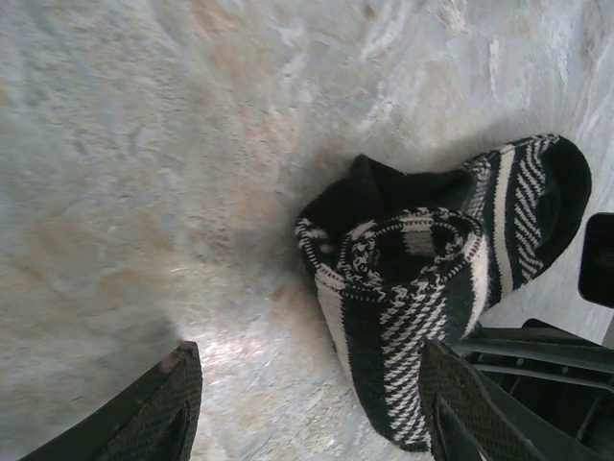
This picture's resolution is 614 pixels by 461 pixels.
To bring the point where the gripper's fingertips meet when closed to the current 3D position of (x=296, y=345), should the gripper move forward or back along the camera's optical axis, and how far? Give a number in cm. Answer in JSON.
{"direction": "forward", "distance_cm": 3.1}

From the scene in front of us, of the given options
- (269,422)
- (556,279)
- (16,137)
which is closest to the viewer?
(16,137)

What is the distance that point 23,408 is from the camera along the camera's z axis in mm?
81

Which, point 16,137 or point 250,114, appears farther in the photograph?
point 250,114

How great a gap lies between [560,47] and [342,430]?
22.5 cm

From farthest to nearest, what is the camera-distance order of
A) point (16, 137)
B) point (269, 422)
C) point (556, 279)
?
1. point (556, 279)
2. point (269, 422)
3. point (16, 137)

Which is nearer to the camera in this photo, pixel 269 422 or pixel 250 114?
pixel 250 114

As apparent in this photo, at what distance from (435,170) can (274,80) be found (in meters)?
0.08

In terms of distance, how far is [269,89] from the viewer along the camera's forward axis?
0.338ft

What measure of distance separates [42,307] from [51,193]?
0.081ft

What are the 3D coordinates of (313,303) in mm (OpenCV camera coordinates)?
(2, 24, 127)

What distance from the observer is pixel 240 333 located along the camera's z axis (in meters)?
0.11

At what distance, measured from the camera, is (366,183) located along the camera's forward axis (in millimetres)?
119

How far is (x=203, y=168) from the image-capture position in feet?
0.32

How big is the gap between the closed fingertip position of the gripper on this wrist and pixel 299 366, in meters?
0.04

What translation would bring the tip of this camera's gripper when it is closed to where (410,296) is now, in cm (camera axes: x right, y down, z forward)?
(2.5, -1.6, 0.1)

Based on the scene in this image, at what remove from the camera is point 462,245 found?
0.10m

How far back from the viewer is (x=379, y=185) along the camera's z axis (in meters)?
0.12

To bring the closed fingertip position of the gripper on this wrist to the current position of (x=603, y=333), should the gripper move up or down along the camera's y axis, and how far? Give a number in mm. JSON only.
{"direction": "down", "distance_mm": 68}

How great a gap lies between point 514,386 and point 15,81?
19.5cm

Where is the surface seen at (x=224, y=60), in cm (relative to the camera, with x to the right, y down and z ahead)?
(-2.1, -4.3, 9.4)

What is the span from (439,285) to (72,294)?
0.289 ft

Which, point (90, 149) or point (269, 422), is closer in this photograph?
point (90, 149)

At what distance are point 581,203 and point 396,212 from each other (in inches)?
5.33

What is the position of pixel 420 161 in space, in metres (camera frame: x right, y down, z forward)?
(0.045, -0.028, 0.148)

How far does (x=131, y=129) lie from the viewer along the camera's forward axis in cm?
8.4

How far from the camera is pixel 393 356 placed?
11.0 centimetres
